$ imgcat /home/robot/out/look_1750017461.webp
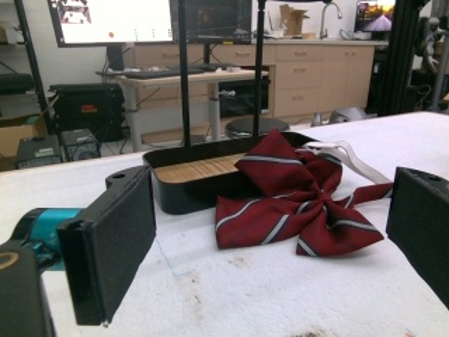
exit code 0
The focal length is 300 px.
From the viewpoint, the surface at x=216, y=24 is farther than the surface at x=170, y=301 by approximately 1.68 metres.
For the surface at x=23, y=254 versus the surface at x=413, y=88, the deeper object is the surface at x=413, y=88.
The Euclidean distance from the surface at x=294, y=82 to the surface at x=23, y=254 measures 3.22 metres.
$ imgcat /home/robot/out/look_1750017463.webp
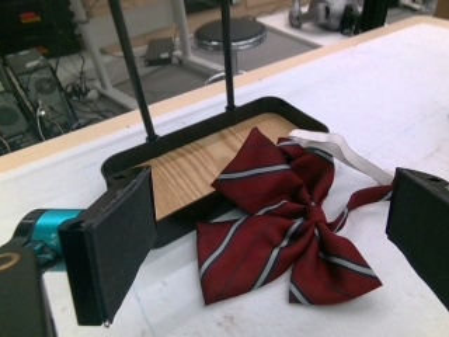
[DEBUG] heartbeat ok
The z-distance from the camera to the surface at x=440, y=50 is 0.47 metres.
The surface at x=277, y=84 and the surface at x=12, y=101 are 1.19 metres apart.
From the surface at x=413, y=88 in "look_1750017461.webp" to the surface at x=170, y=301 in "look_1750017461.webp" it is 3.65 metres.
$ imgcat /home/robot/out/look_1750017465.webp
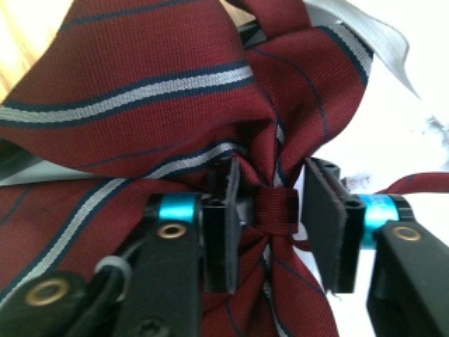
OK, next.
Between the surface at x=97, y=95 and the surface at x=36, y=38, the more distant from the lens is the surface at x=36, y=38.
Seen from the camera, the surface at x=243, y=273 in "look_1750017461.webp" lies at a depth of 0.19 metres.
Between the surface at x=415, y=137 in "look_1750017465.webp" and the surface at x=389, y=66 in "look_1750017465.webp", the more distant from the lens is the surface at x=415, y=137 in "look_1750017465.webp".
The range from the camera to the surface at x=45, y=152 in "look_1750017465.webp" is 0.07 metres.
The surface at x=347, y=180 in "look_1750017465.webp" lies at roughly 0.12 metres from the camera.
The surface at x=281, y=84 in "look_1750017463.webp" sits 0.42 metres from the camera.
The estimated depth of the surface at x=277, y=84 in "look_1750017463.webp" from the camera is 0.42 metres.
